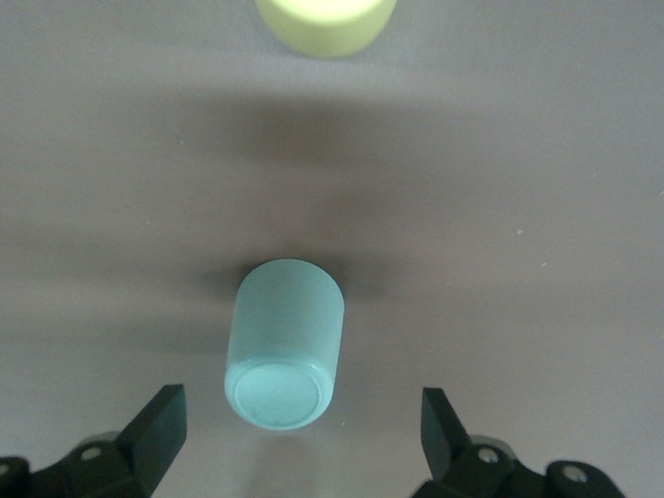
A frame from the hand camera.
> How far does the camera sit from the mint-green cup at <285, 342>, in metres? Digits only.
0.198
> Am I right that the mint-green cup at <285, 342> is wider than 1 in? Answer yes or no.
yes
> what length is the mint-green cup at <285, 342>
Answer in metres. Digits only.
0.102
